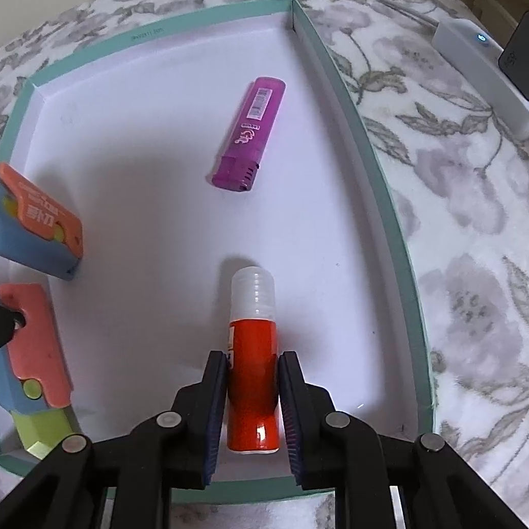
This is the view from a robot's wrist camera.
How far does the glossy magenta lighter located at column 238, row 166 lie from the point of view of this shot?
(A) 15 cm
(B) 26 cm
(A) 15 cm
